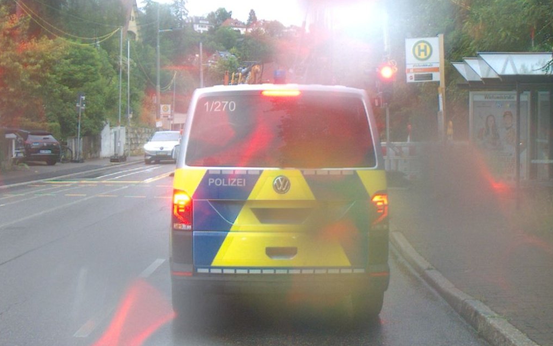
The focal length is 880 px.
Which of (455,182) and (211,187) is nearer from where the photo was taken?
(211,187)

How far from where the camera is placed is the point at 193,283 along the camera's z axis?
696 cm

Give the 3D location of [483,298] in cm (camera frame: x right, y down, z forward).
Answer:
(183, 105, 790)

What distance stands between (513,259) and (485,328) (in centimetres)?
359

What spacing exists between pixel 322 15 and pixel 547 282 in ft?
165

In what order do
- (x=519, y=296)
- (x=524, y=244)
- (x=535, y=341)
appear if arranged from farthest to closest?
(x=524, y=244) → (x=519, y=296) → (x=535, y=341)

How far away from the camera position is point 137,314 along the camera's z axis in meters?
7.65

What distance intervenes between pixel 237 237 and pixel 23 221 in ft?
29.9

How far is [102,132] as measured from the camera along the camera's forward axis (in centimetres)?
4617

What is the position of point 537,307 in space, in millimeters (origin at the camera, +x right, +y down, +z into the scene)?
(2179, 1071, 7467)

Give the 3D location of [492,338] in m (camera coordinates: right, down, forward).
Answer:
(1.68, 1.23, 6.98)

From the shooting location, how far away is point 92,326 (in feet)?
23.6

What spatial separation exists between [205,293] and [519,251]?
5.46 m

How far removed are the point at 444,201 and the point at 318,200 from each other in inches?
452

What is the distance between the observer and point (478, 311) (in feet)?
24.7

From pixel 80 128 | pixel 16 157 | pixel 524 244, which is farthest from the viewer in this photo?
pixel 80 128

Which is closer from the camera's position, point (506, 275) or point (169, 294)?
point (169, 294)

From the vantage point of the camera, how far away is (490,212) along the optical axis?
16070 mm

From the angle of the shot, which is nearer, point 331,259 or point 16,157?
point 331,259

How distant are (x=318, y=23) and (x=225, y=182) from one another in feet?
167

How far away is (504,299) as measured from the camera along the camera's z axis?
7825 mm

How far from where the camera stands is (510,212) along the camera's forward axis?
15.5 meters

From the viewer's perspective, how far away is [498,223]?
1419cm
